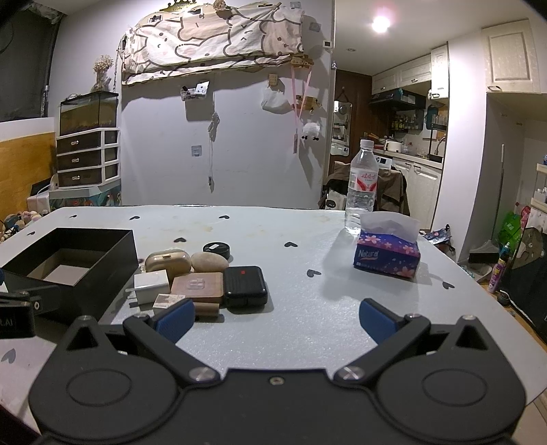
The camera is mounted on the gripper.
<question>To get to the tissue box at pixel (388,255), must the black ribbed case at pixel (244,286) move right or left in the picture?
A. left B. right</question>
<answer>B.</answer>
<question>i want the tan earbud case at pixel (168,262) where the empty black box at pixel (68,264) is. how far left/right, up/down and forward/back in camera terms?
A. left: 23.8 centimeters; down: 1.4 centimeters; forward: 1.1 centimeters B. right: 23.8 centimeters; down: 1.4 centimeters; forward: 1.1 centimeters</question>
<answer>A.</answer>
<question>Is the black ribbed case at pixel (244,286) too wide for the jaws at an opening of 2 centimeters?
A. No B. Yes</question>
<answer>B.</answer>
<question>In the picture, would the white charger be moved right or left to get to the tissue box at pixel (388,255)?
A. left B. right</question>
<answer>B.</answer>
<question>Work out the camera-relative left/right, up/down and forward/back move that takes the tan earbud case at pixel (168,262) to the spot where the brown square case at pixel (198,286) is.
A. right: 5.5 centimeters; up: 3.0 centimeters; back: 1.9 centimeters B. left: 5.5 centimeters; up: 3.0 centimeters; back: 1.9 centimeters C. left: 5.5 centimeters; down: 3.0 centimeters; back: 1.9 centimeters D. right: 5.5 centimeters; down: 3.0 centimeters; back: 1.9 centimeters</question>
<answer>D.</answer>
